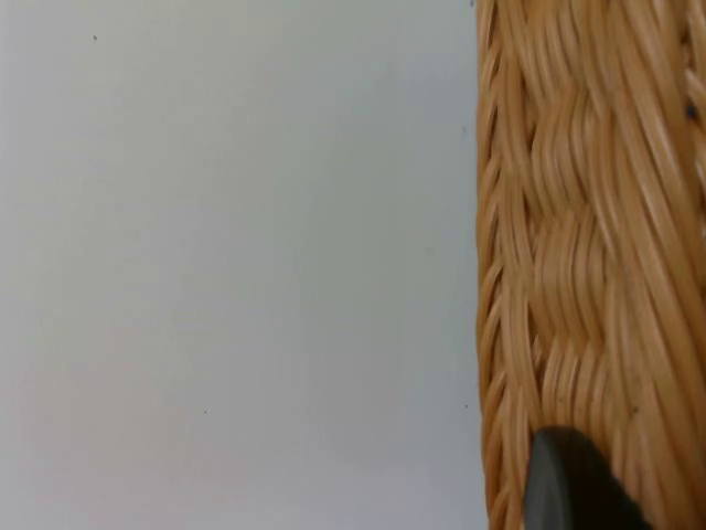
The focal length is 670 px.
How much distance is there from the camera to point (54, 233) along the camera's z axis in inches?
8.81

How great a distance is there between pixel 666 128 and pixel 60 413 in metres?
0.195

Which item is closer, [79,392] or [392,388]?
[79,392]

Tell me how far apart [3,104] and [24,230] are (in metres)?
0.042

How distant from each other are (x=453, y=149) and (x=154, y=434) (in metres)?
0.172

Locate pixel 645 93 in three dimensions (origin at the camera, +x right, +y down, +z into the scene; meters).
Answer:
(0.042, -0.027, 0.101)

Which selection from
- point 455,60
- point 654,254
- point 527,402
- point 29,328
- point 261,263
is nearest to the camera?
point 654,254

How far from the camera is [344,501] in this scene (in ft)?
0.853

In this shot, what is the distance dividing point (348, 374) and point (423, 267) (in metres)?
0.057

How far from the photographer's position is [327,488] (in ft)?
0.844

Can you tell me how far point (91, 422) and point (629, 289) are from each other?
0.181m

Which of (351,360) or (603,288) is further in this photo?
(351,360)

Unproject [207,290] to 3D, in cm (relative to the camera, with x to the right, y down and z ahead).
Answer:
(-5.4, 0.5, 24.4)

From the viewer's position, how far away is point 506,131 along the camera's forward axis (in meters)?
0.139

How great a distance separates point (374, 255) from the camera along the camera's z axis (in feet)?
0.909

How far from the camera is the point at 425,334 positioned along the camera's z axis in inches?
11.19

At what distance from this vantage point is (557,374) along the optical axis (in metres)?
0.124

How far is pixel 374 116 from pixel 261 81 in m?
0.050

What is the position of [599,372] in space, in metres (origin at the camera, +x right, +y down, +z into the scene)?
(0.041, 0.016, 0.115)

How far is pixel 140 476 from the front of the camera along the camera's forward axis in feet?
0.747

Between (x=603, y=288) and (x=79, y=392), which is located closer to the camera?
(x=603, y=288)

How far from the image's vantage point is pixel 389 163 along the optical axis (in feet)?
0.938

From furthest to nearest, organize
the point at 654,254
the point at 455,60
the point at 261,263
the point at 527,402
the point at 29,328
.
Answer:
1. the point at 455,60
2. the point at 261,263
3. the point at 29,328
4. the point at 527,402
5. the point at 654,254
